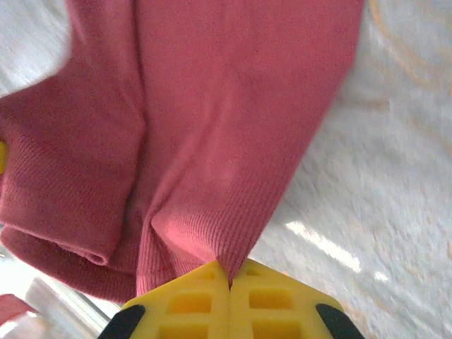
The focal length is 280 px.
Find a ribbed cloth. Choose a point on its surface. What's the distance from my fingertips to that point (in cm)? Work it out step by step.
Where the fingertips would meet: pixel (230, 274), depth ≈ 9.3 cm
Ribbed cloth: pixel (156, 153), depth ≈ 19.1 cm
Ahead = object depth − fingertip depth = 19.1 − 9.3 = 9.8 cm
Right of the fingertips ≈ -5.0 cm
Down from the fingertips ≈ -4.7 cm
Total distance = √(ahead² + right² + down²) = √(9.8² + (-5.0)² + (-4.7)²) = 12.0 cm
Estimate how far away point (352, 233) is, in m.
0.154
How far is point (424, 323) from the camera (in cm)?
14.8
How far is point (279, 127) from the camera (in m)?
0.144
